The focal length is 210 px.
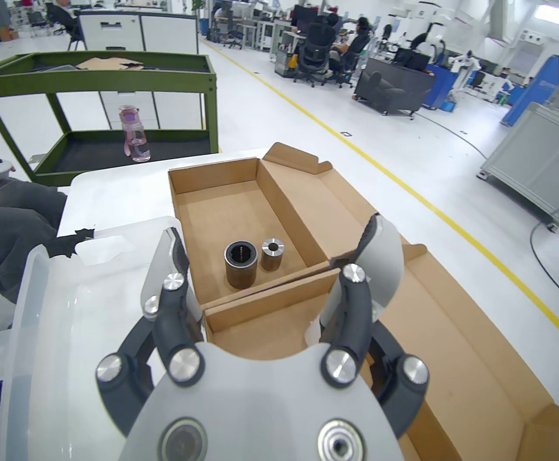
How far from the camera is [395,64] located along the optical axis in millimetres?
2841

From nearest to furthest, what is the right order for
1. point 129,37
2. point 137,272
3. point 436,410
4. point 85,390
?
point 436,410, point 85,390, point 137,272, point 129,37

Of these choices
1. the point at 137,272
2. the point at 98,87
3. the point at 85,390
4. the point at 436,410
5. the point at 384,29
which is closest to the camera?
the point at 436,410

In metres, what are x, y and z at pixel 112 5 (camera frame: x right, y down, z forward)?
(-2.840, -3.834, 3.255)

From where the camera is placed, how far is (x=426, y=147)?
2.52 m

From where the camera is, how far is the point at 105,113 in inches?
63.26

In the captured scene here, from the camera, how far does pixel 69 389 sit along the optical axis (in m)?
0.24

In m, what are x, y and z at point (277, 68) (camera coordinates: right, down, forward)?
(0.084, -2.946, 3.920)

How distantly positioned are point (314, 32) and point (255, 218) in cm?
412.6

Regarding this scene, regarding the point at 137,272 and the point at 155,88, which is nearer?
the point at 137,272

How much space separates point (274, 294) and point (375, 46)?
16.317 feet

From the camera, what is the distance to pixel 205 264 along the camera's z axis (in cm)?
38.2

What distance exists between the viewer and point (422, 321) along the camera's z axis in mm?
322

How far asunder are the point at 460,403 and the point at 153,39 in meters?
2.11

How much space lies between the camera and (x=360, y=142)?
2.27m

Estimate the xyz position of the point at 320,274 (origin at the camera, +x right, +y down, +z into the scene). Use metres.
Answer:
(0.072, 0.082, 0.318)

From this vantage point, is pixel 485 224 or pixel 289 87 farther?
pixel 289 87

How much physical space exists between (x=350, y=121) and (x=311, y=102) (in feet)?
2.29

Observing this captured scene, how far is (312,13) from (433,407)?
189.95 inches

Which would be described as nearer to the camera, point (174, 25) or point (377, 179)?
point (174, 25)

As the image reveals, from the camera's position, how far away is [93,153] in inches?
34.31

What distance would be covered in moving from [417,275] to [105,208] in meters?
0.69

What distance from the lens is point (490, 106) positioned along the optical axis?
221.53 inches
